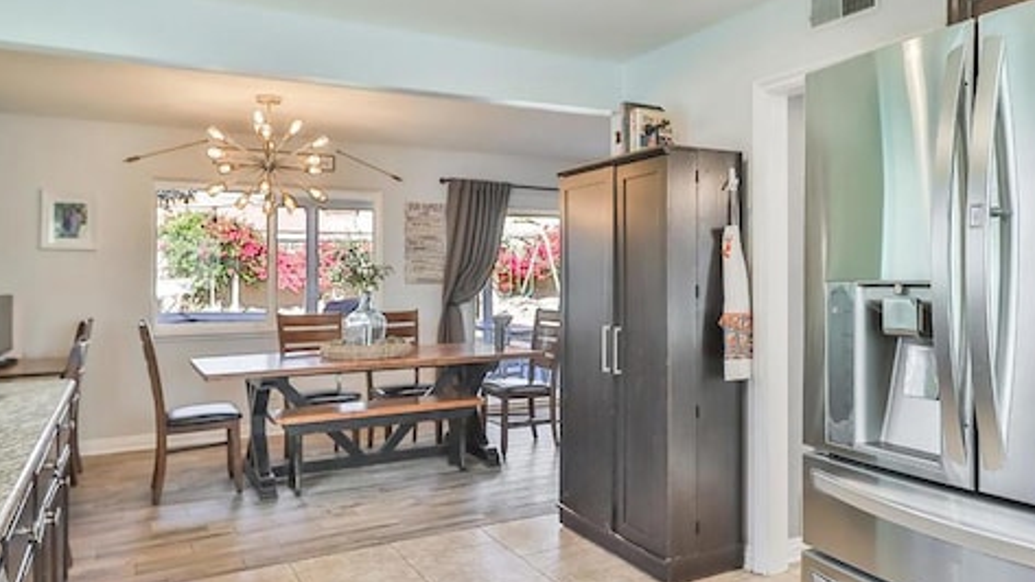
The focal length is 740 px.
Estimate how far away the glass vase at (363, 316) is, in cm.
507.0
